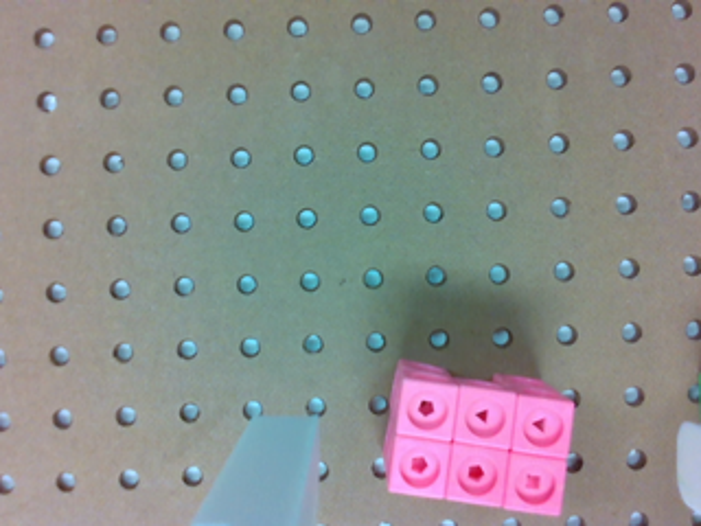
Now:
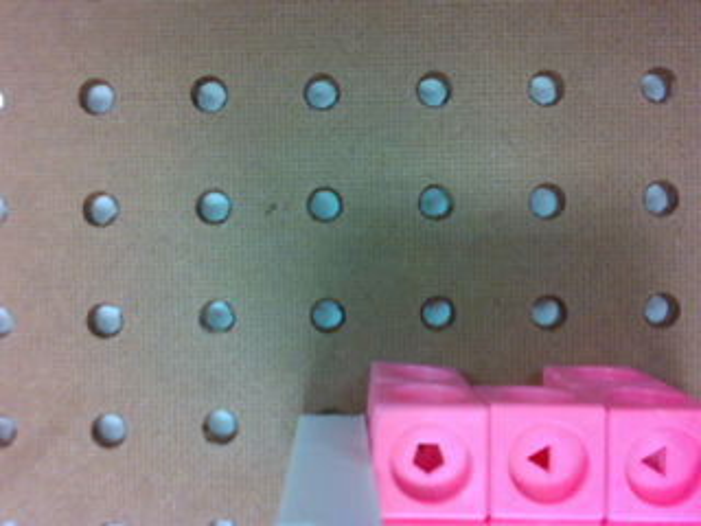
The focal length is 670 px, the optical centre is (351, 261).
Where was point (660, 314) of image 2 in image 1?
[566, 337]
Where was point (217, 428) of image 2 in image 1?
[314, 408]
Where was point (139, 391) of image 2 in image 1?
[269, 387]
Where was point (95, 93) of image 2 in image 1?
[242, 217]
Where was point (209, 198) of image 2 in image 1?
[306, 276]
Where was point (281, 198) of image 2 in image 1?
[348, 275]
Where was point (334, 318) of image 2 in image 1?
[379, 343]
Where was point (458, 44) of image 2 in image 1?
[446, 187]
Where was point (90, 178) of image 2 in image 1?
[241, 267]
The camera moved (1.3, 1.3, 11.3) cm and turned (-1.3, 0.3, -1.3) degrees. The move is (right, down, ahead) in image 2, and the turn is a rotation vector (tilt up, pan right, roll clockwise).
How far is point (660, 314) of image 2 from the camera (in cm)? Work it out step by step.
Same point in image 1: (566, 337)
Lens distortion: small
Corrected for the turn = (566, 337) rotated by (1.3, -0.3, 1.3) degrees = (560, 326)
Disparity in x = 560 - 660 = -100 px
Pixels from centre = 560 - 351 = 209 px
Depth = (focal length * move right - pixels from centre * move ahead) / disparity = (670 * 1.3 - 209 * 11.3) / (-100) = (871 - 2361.7) / (-100) = -1490.7 / (-100) = 14.9 cm
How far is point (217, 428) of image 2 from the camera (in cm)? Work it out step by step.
Same point in image 1: (314, 408)
Lens distortion: small
Corrected for the turn = (314, 408) rotated by (1.3, -0.3, 1.3) degrees = (308, 391)
Disparity in x = 308 - 217 = 91 px
Pixels from centre = 308 - 351 = -43 px
Depth = (focal length * move right - pixels from centre * move ahead) / disparity = (670 * 1.3 - (-43) * 11.3) / 91 = (871 - (-485.9)) / 91 = 1356.9 / 91 = 14.9 cm
